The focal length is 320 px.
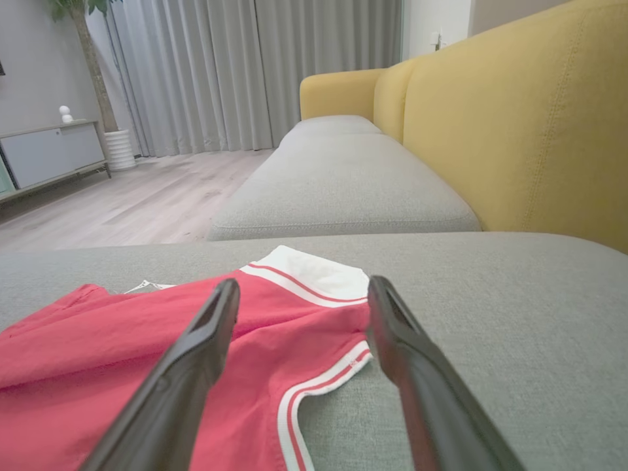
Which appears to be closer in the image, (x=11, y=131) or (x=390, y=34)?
(x=11, y=131)

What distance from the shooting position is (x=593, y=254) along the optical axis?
1.281 feet

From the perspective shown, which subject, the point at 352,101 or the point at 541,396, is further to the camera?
the point at 352,101

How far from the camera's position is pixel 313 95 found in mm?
2803

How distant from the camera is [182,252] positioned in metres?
0.441

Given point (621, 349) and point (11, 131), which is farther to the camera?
point (11, 131)

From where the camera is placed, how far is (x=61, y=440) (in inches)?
6.56

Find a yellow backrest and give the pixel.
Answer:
[566, 118]

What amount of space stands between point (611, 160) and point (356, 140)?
885mm

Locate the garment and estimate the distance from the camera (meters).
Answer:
[42, 373], 0.205 meters

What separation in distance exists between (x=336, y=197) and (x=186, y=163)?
302.2 centimetres

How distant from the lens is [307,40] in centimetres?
347.8

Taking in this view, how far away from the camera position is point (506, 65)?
627 millimetres

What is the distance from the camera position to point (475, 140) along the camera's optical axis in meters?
0.742

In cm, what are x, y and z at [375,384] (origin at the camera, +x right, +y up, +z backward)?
(4.3, -10.4, -21.9)

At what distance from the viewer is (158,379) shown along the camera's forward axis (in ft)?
0.224

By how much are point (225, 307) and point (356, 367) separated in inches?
6.38

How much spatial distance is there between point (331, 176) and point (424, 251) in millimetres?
448

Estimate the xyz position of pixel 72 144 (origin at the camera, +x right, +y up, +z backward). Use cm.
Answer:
(-192.1, 73.0, -250.1)
